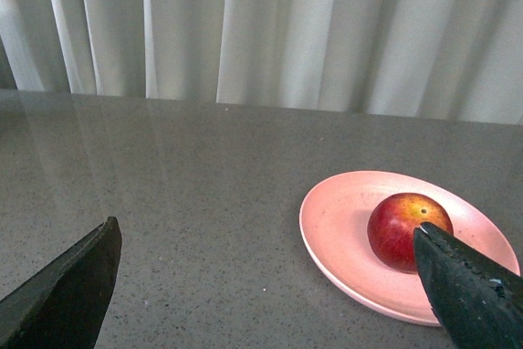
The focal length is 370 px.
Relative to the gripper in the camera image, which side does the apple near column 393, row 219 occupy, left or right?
right

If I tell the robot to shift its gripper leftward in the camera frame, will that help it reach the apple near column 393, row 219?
no

